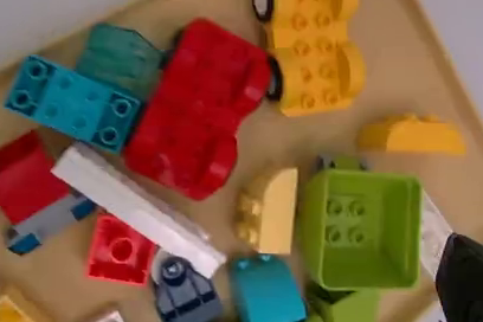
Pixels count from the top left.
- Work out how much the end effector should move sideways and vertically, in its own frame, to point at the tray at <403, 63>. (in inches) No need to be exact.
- 5 in right, then 2 in down
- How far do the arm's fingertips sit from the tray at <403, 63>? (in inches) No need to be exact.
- 11 in
